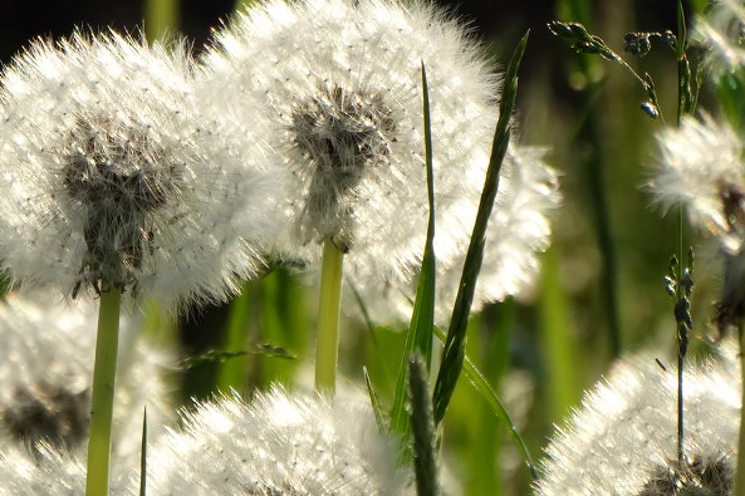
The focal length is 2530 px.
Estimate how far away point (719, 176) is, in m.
0.378
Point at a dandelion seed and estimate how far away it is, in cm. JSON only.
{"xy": [107, 176], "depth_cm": 35.5}
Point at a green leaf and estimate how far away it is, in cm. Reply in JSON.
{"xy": [475, 242], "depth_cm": 31.1}
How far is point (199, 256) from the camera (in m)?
0.355
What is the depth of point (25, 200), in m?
0.361
